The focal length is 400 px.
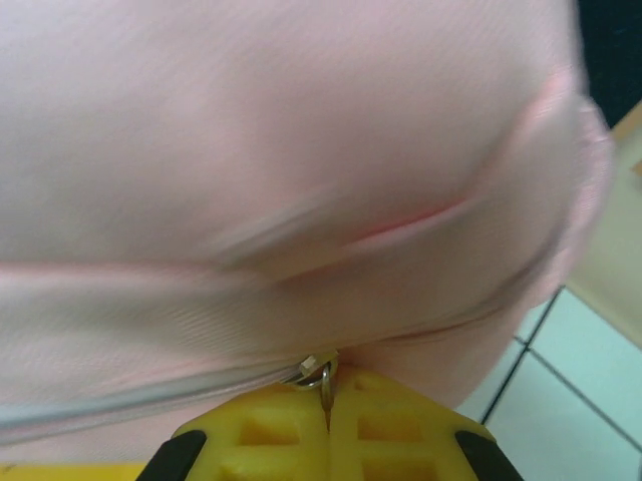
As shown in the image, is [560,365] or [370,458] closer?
[370,458]

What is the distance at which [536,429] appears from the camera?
254 millimetres

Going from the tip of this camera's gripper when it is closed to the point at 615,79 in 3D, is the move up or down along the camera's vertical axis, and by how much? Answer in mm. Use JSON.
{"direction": "up", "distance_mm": 161}

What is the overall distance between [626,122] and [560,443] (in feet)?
0.806

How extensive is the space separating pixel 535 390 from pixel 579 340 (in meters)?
0.081

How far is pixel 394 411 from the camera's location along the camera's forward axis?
0.071 meters

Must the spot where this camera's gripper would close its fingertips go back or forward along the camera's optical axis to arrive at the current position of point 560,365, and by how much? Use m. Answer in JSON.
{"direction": "forward", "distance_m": 0.203}

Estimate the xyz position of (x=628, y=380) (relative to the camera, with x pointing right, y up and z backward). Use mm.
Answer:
(243, -107, -310)

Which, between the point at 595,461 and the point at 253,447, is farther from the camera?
the point at 595,461

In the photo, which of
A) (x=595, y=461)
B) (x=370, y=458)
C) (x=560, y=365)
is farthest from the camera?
(x=560, y=365)

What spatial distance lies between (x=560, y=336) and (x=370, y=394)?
30.7 cm

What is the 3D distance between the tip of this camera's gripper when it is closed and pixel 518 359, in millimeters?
246

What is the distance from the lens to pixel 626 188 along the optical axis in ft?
1.055

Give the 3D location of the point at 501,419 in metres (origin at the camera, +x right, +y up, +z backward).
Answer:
(0.115, -0.112, -0.251)

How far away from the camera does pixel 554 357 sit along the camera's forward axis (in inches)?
11.80

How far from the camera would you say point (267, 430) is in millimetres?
71

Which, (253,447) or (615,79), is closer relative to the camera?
(253,447)

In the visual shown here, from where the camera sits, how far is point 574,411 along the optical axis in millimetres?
274

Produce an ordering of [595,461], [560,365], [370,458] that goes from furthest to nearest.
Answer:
[560,365], [595,461], [370,458]

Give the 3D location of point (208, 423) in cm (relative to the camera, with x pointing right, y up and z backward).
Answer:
(-1.9, -3.0, -6.7)

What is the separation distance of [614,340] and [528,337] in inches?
3.78

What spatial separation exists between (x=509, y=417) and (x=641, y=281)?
0.633 ft

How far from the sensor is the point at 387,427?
2.78 inches

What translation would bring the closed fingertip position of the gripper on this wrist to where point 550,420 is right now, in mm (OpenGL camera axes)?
(151, -83, -169)

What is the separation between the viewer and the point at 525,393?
270mm

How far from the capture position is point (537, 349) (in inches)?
11.78

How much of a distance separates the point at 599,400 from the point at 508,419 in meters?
0.091
